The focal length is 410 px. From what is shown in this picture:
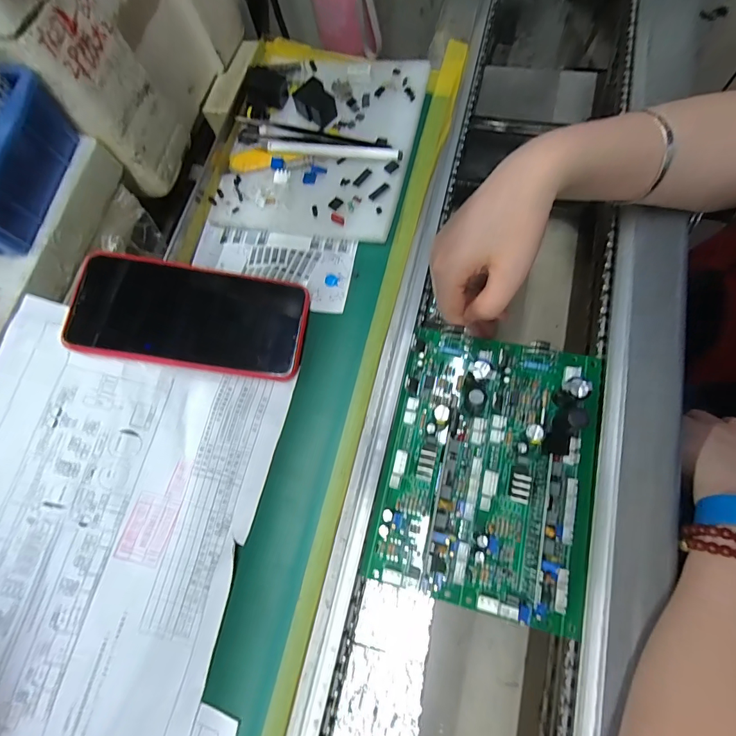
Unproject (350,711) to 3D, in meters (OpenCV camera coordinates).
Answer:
(-0.014, 0.272, 0.330)

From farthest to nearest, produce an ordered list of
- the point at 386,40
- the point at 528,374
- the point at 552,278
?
the point at 386,40
the point at 552,278
the point at 528,374

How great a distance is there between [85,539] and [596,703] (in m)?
0.321

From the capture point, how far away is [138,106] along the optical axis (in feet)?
1.199

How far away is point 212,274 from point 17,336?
0.141 m

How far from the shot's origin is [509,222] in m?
0.252

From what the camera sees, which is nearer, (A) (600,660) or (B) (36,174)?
(A) (600,660)

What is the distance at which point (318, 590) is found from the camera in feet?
0.850

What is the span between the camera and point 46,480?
27.3 cm

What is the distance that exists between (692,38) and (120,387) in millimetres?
770

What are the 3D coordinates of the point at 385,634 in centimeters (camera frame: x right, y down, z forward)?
(1.5, 22.0, 34.3)

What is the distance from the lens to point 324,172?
1.127ft

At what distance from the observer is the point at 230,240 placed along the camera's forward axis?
35.2cm

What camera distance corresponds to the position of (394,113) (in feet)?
1.151

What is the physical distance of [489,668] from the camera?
333 millimetres

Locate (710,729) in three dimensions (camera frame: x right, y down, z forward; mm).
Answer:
(161, 170, 196)

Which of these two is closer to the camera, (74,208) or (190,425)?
(190,425)

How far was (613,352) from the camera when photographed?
0.954 feet

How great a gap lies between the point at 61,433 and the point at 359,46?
49.9 cm

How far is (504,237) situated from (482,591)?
0.221 meters

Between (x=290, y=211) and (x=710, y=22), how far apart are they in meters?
0.598

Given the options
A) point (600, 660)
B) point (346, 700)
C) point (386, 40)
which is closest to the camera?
point (600, 660)

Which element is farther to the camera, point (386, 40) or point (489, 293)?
point (386, 40)
